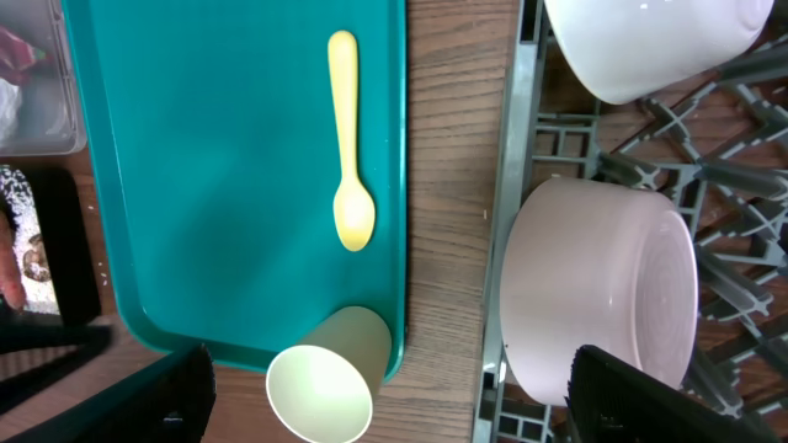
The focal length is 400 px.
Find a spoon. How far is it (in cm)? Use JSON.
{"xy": [353, 204], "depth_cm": 30.4}
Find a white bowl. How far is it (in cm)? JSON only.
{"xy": [600, 275], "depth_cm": 15.3}
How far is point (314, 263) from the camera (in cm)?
33.9
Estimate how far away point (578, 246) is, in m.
0.16
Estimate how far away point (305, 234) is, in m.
0.34
